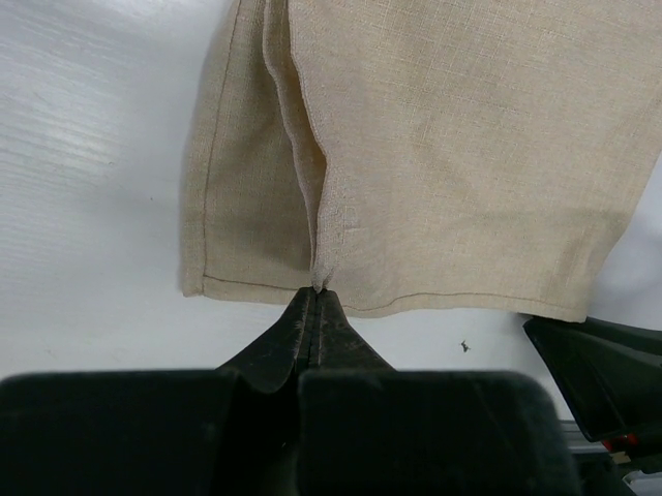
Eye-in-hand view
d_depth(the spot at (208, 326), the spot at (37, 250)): 1.7 inches
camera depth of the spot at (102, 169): 6.4 inches
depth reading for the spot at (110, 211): 6.8 inches
